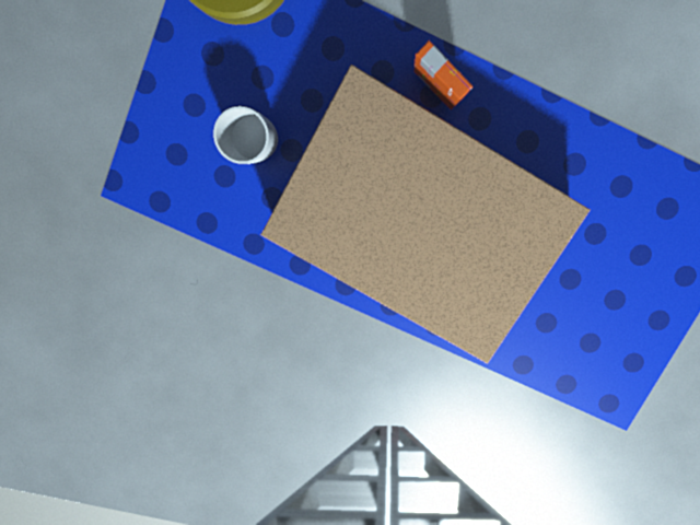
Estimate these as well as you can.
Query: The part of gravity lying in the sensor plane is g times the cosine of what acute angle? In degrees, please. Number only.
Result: 77
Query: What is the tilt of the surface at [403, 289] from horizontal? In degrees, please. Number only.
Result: 0
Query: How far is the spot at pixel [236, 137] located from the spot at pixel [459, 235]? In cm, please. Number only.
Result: 19.1
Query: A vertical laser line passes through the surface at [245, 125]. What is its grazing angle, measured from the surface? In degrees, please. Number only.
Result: 89
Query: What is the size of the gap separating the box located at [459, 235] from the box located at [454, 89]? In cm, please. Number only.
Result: 1.5
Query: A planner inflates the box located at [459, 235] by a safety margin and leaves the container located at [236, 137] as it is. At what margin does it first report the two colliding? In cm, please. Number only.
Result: 2.7
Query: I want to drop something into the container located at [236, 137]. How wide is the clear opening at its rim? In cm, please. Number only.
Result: 3.7
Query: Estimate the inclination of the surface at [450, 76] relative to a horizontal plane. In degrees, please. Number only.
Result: 0
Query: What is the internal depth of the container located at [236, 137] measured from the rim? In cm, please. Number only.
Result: 3.0
